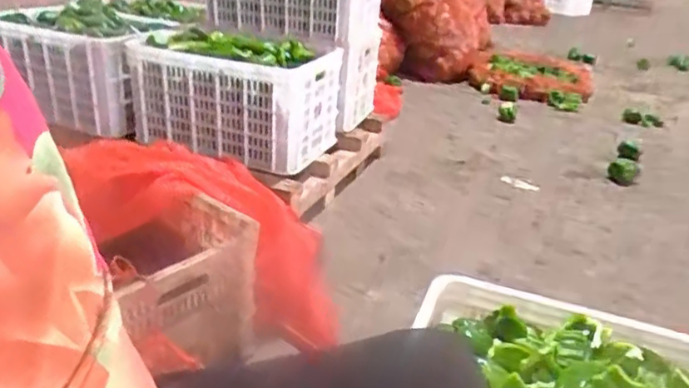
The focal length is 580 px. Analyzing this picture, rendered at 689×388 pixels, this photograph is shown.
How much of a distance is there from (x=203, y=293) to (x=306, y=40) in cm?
87.0

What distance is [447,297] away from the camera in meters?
0.920

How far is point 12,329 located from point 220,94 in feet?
4.276

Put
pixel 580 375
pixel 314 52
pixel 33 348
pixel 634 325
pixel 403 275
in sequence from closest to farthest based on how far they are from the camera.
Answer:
pixel 33 348 → pixel 580 375 → pixel 634 325 → pixel 403 275 → pixel 314 52

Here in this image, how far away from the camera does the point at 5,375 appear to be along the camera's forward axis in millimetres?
181

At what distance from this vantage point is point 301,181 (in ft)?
4.732

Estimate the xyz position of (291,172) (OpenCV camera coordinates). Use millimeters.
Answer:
(-131, -53, 1450)

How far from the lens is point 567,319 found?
33.77 inches

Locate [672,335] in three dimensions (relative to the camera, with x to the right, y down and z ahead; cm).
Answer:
(46.5, 20.1, 82.6)

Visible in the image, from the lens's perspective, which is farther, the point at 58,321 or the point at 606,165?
the point at 606,165

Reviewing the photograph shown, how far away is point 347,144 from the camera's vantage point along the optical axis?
5.430ft

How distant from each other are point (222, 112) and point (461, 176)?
2.889ft

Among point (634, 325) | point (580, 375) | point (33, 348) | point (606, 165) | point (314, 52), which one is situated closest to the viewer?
point (33, 348)

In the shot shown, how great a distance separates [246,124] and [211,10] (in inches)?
18.19

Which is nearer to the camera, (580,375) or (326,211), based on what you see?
(580,375)

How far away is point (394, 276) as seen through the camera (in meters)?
1.395

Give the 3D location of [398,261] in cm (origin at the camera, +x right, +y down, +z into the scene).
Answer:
(12.9, 16.3, 140.3)

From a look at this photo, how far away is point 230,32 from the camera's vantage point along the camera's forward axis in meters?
1.625

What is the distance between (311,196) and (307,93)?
0.316 metres

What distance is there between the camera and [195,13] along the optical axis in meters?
1.780

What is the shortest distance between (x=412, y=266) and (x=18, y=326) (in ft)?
4.171

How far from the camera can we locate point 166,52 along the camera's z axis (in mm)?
1411
